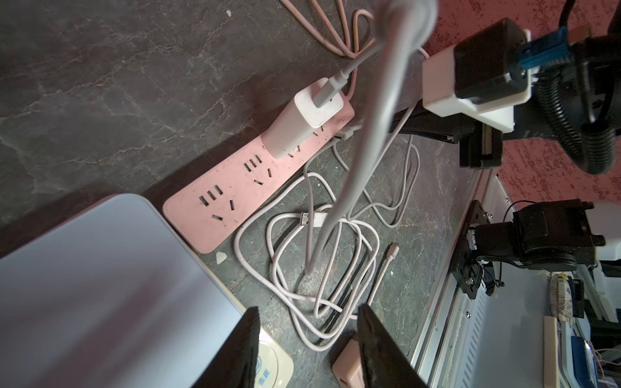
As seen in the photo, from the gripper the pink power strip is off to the left.
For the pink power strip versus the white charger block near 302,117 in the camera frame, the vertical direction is down.
